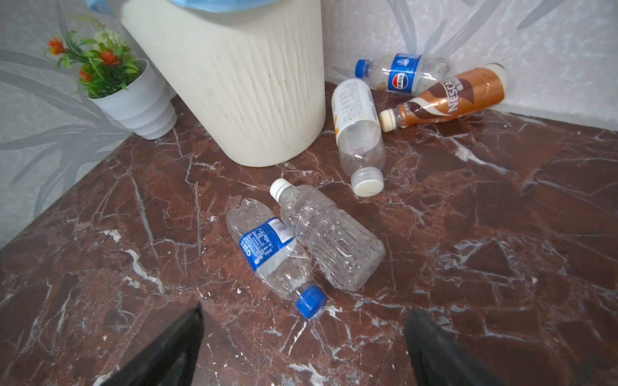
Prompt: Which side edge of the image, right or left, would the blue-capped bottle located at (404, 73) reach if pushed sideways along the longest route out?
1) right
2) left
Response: 2)

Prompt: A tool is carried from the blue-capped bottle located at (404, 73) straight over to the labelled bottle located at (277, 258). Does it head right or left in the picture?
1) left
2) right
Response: 1)

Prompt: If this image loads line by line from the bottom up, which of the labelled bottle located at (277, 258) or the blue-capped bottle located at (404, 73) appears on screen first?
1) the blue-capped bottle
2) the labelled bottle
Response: 2)

